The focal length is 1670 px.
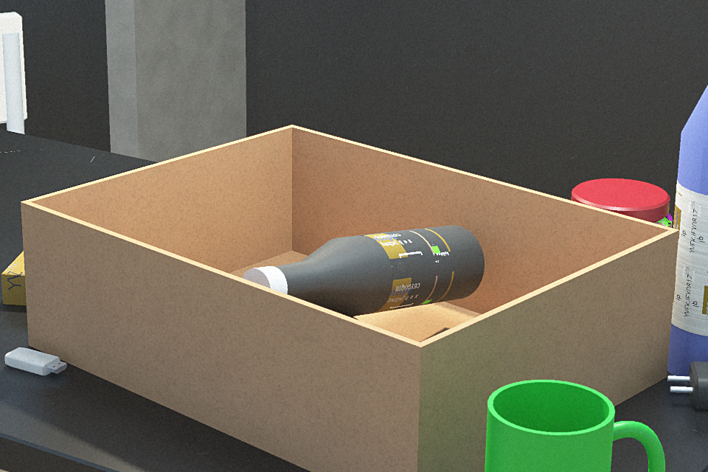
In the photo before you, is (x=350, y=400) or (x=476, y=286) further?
(x=476, y=286)

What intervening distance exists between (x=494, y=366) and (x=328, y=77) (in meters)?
3.273

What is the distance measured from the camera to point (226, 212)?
1.452 metres

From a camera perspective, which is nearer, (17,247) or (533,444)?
(533,444)

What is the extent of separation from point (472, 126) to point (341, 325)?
3.222 metres

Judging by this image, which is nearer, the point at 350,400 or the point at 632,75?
the point at 350,400

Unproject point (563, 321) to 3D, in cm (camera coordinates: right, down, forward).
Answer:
(14.5, 5.9, 115.4)

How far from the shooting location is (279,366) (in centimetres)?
112.9

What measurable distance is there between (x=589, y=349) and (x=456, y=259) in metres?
0.158

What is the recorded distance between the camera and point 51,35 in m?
4.518

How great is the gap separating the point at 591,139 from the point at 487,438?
10.696 feet

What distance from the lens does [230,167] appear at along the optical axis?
4.732ft

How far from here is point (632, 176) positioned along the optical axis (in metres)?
4.193

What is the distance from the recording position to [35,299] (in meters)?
1.304

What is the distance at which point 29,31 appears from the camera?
453.2cm

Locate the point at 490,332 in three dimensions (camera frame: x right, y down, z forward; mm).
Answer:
(89, 63, 1089)

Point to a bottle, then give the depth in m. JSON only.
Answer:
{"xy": [382, 271], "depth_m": 1.237}

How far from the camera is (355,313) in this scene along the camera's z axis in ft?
4.067
